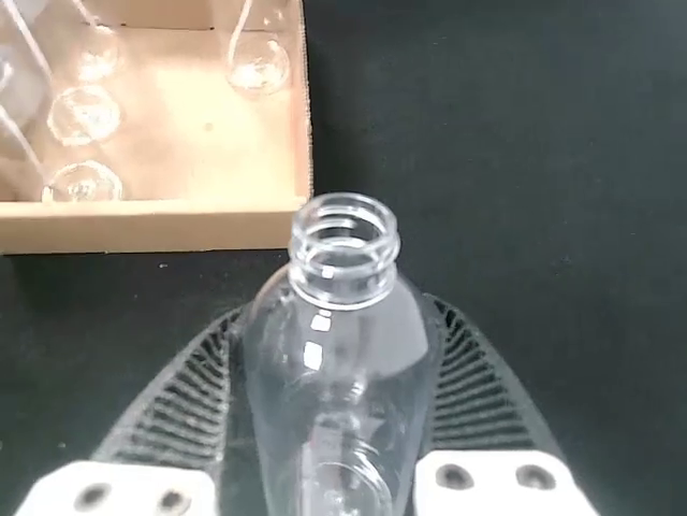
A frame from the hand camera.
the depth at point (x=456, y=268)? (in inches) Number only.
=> 10.3
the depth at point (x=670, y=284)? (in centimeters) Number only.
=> 26.3
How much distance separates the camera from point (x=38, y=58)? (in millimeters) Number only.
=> 273
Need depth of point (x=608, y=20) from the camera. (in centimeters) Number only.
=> 33.0
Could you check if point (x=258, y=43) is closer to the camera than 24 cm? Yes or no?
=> No
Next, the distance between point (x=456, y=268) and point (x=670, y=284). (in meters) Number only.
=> 0.116
